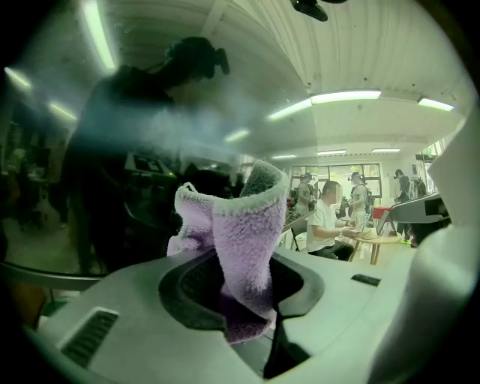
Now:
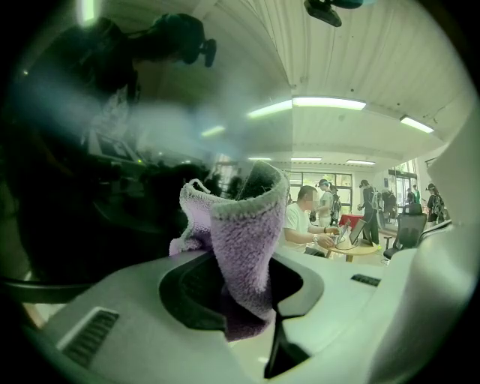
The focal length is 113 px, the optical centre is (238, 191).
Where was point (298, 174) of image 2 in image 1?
[325, 168]
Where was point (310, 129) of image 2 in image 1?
[331, 122]
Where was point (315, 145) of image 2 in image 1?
[338, 138]
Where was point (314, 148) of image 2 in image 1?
[338, 140]
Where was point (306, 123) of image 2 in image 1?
[326, 117]
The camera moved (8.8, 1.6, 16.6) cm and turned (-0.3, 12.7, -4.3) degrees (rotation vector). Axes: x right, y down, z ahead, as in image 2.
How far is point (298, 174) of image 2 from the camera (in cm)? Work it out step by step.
In image 1: (325, 168)
Lens distortion: too large to triangulate
Depth ~ 540.2 cm
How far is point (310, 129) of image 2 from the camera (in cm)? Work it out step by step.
In image 1: (331, 122)
Lens distortion: too large to triangulate
Depth ~ 249.7 cm
